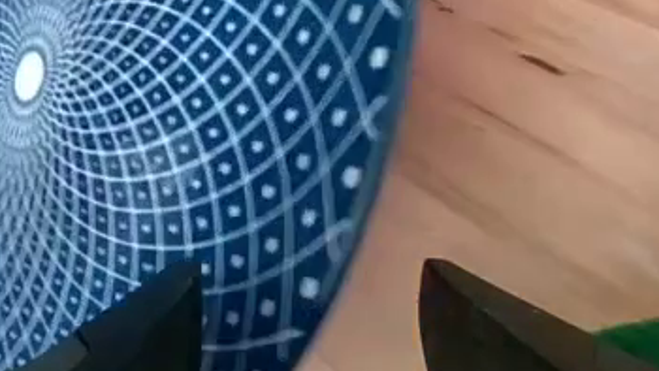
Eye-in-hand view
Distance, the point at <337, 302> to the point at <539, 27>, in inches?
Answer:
2.7 in
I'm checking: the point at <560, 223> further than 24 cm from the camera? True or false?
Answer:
false
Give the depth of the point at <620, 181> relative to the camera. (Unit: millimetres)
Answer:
112 mm
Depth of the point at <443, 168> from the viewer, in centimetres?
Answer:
12.7 cm
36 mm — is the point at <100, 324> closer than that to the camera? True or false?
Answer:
false
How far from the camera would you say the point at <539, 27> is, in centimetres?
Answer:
11.8 cm
